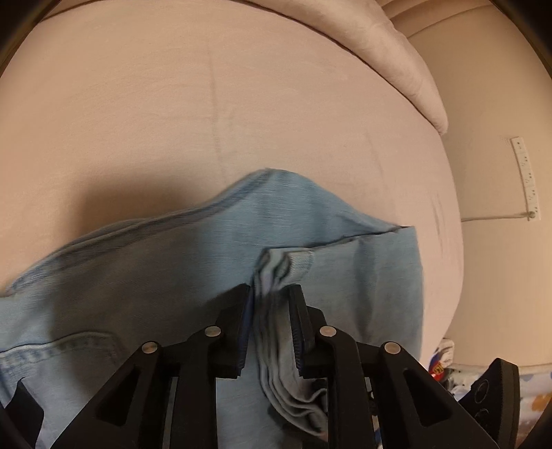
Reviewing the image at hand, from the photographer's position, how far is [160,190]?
0.316ft

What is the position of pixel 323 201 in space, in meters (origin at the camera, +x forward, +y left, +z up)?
(0.148, -0.033, 0.023)

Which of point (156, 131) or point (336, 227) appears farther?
point (336, 227)

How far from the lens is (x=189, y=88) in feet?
0.351

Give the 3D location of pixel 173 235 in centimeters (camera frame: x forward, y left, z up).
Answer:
(9.8, 5.2, -0.1)

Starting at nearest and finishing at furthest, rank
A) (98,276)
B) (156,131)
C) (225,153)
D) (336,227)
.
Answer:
(98,276) < (156,131) < (225,153) < (336,227)

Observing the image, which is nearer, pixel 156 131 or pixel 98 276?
pixel 98 276

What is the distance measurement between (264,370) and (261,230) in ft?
0.290

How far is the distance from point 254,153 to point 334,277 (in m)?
0.101

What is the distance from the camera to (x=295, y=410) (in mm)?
116

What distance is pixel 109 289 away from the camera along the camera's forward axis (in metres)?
0.078

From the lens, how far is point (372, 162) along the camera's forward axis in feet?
0.682

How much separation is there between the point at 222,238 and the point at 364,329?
0.143 m

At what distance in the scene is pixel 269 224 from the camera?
12.8 cm

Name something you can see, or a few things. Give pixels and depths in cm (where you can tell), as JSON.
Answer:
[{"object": "pants", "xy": [345, 241], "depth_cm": 15.9}, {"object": "bed", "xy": [172, 103], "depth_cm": 10.1}, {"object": "pillow", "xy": [396, 55]}, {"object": "wall", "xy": [500, 276]}]

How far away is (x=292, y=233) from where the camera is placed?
0.137 metres

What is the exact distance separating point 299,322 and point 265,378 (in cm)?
6.4

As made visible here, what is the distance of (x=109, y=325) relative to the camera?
7.5 cm
